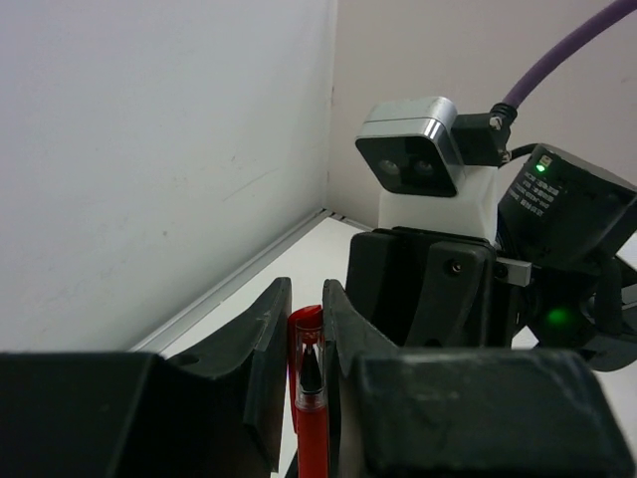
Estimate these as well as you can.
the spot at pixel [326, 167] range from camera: 101.5 cm
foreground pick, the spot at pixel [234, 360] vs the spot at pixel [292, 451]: the spot at pixel [234, 360]
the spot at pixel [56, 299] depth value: 49.9 cm
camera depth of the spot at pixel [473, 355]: 3.5 cm
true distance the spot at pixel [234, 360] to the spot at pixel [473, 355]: 5.0 cm
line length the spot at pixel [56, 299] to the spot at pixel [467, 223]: 53.1 cm
